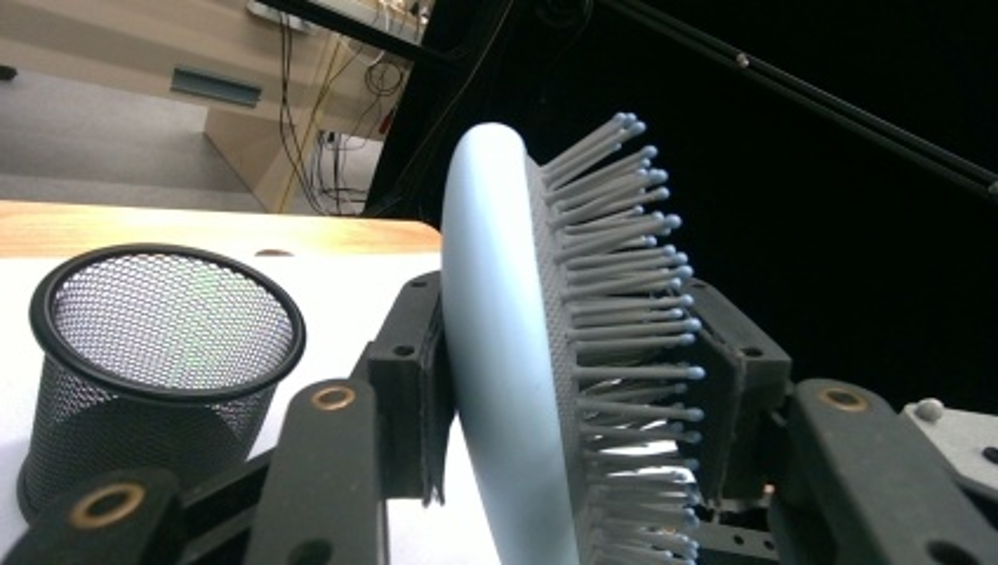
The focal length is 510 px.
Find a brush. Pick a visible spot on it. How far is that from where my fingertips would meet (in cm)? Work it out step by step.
Where the fingertips would meet: at (543, 316), depth: about 11.4 cm
Brush: at (570, 323), depth: about 8.6 cm
Ahead = object depth - fingertip depth = 8.6 - 11.4 = -2.8 cm
Right of the fingertips: about 0.2 cm
Down from the fingertips: about 0.0 cm
Distance = sqrt(ahead^2 + right^2 + down^2) = sqrt((-2.8)^2 + 0.2^2 + 0.0^2) = 2.8 cm
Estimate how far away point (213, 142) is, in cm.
185.5
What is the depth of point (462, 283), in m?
0.080
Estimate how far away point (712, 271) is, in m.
1.185
